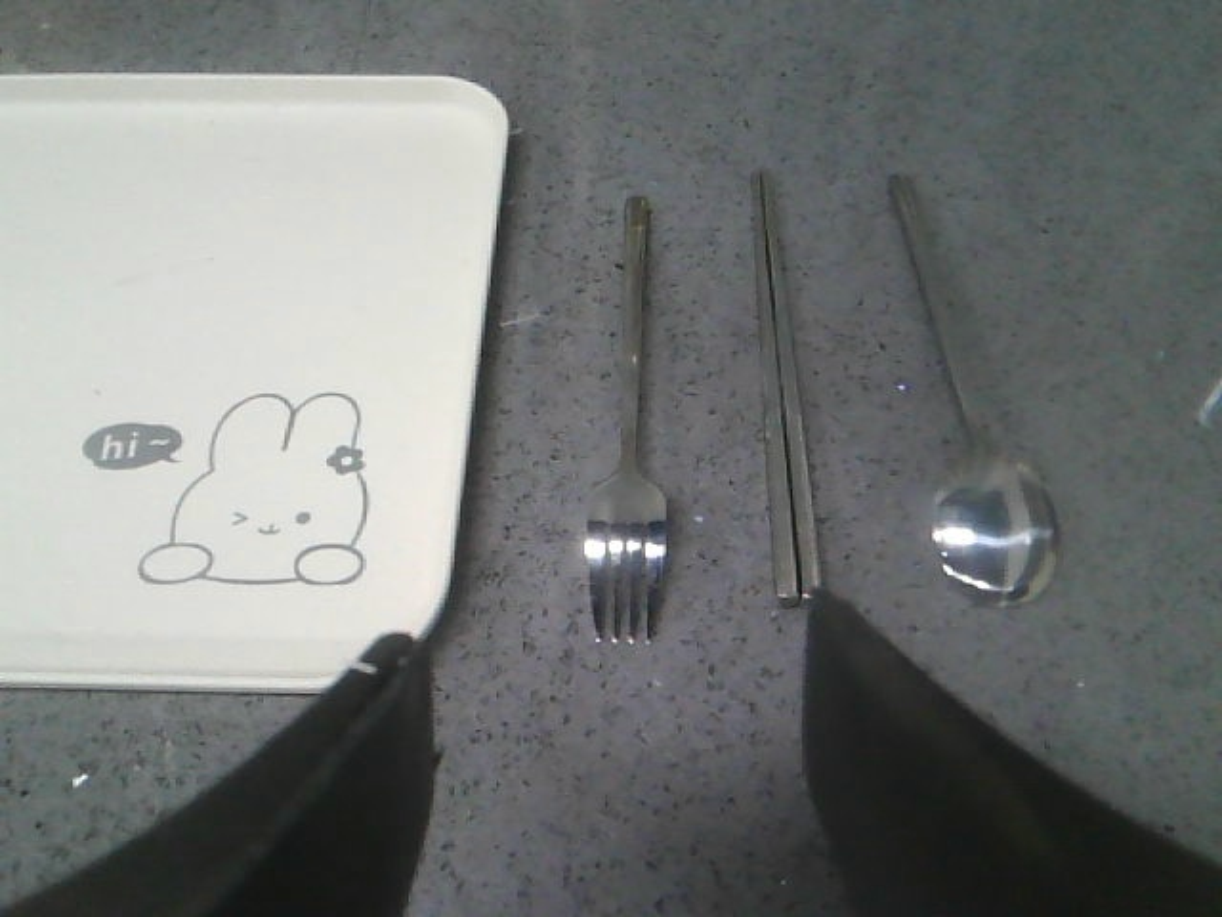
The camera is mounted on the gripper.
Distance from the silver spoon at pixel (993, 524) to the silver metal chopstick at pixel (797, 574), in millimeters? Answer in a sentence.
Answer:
Between the silver metal chopstick at pixel (797, 574) and the silver spoon at pixel (993, 524), the distance is 64 millimeters.
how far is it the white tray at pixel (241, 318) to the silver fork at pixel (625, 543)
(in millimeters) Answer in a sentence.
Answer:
As the crow flies, the white tray at pixel (241, 318) to the silver fork at pixel (625, 543) is 167 millimeters.
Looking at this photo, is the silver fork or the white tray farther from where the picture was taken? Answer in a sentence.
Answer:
Looking at the silver fork and the white tray, the one further back is the white tray.
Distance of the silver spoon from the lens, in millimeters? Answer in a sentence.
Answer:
Seen from the camera, the silver spoon lies at a depth of 289 millimeters.
